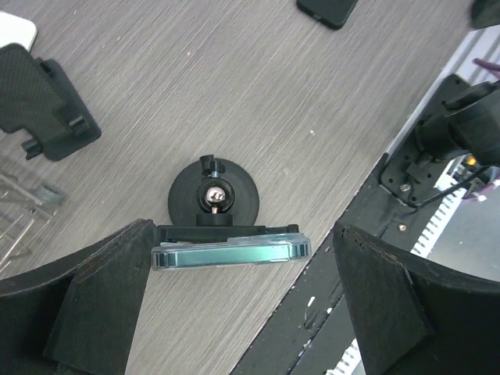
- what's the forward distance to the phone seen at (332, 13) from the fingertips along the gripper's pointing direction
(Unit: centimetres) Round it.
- 37 cm.
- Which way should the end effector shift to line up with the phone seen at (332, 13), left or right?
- Right.
